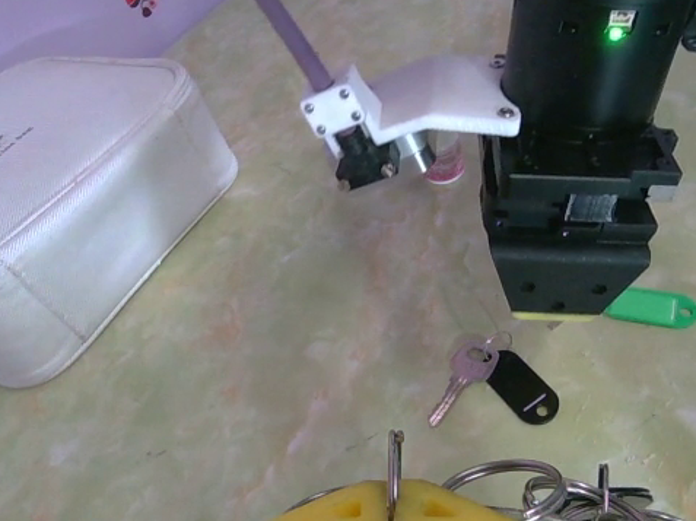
With the photo rotated by two full turns, is the green-tagged key at pixel <651, 307> to the right or left of the dark-tagged key at pixel <515, 383>? Return JSON.
Answer:
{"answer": "right"}
If a spotlight sweeping sideways lit the green-tagged key at pixel <651, 307> first and then the dark-tagged key at pixel <515, 383>, which way was it moving, left or right? Return JSON.
Answer:
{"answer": "left"}
